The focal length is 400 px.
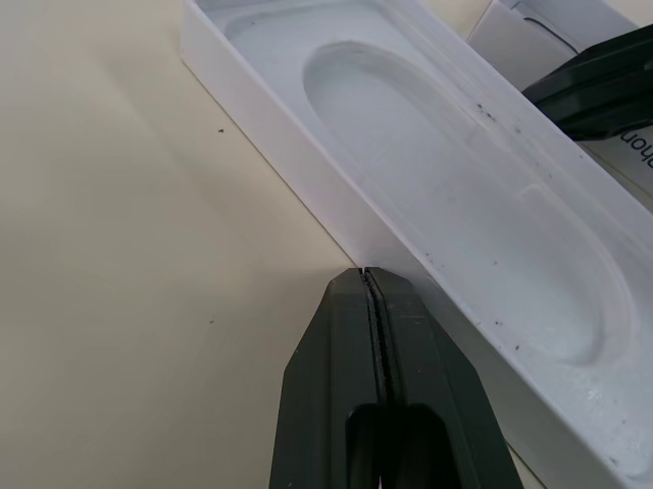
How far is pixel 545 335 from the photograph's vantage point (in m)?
0.112

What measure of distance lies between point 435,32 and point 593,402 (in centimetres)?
14.6

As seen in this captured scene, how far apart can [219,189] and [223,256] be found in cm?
2.0

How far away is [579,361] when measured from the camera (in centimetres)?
10.9

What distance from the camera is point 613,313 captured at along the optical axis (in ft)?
0.415

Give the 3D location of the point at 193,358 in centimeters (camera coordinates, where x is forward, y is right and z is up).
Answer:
(8.3, -2.8, -2.3)

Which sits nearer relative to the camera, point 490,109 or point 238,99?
point 238,99

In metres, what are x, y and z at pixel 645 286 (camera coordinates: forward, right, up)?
(0.134, 0.108, -0.014)

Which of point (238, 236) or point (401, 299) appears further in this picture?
point (238, 236)

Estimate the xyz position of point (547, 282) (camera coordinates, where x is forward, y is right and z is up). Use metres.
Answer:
(0.127, 0.070, -0.012)

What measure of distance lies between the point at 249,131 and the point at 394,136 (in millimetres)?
51

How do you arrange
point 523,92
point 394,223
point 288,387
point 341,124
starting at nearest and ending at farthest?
point 288,387 → point 394,223 → point 341,124 → point 523,92

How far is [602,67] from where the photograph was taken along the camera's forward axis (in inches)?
5.97

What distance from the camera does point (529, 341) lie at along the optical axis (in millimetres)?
105

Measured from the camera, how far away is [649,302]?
0.425 feet

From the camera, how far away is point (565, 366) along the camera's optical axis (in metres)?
0.103

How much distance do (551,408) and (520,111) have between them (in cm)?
11.3

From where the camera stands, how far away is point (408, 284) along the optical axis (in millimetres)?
81

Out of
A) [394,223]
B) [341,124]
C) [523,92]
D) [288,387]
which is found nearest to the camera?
[288,387]

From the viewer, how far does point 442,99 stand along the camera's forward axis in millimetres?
153

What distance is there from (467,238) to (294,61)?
80 millimetres

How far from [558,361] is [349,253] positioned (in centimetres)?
6.2
